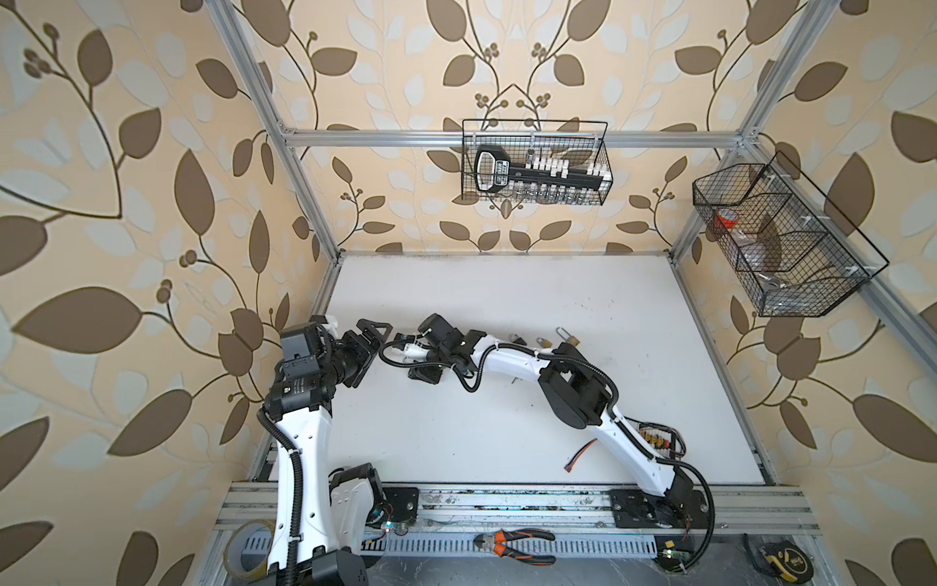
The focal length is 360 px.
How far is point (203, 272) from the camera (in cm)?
70.1
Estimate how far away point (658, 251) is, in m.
1.26
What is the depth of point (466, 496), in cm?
77.2
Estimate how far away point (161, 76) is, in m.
0.62
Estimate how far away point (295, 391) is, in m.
0.51
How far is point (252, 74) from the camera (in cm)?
81.8
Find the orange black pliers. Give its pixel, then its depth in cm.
(495, 542), 70.3 cm
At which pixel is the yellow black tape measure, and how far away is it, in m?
(790, 561), 0.665 m
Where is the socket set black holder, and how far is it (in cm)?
(548, 175), 83.9 cm
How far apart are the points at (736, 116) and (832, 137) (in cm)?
24.6
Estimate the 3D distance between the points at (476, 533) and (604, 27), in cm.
108.6
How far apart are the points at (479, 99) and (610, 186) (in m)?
0.38
